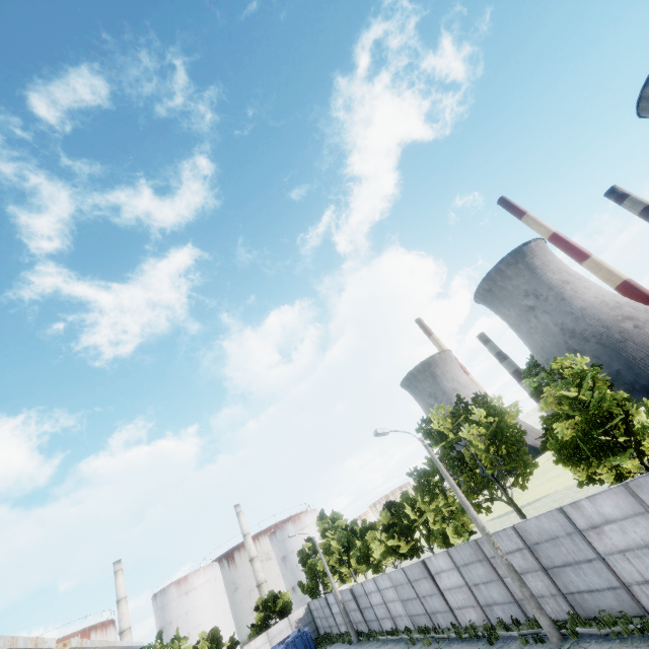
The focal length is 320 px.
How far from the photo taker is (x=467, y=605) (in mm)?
18516

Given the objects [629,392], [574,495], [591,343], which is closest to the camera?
[574,495]

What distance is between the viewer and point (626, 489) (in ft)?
36.7

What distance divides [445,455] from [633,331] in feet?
243

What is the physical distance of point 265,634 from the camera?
39.7m

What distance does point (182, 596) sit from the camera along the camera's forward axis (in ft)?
202

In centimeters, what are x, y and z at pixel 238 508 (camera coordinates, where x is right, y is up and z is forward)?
(-1974, -4240, 7475)

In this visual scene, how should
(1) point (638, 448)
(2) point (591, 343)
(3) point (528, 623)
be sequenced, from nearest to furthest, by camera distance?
(1) point (638, 448)
(3) point (528, 623)
(2) point (591, 343)

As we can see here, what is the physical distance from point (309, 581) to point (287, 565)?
107 feet

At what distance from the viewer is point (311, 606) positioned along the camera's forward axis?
42.0 meters

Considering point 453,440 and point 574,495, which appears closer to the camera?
point 453,440

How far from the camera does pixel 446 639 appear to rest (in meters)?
19.1

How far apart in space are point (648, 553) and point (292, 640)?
38175 mm

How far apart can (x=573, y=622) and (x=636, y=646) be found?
10.3 feet

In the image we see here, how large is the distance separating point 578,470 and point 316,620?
4356 cm

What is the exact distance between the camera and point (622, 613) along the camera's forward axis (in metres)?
12.0

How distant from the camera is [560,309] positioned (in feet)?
261

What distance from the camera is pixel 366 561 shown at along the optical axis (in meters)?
32.2

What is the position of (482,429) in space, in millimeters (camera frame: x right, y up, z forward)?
(9263, -6166, 19062)

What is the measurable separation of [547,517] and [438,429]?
25.5 feet

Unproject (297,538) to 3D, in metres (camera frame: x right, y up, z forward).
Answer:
(-6.08, -48.54, 73.44)

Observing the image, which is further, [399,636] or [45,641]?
[399,636]

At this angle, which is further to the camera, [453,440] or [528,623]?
[453,440]
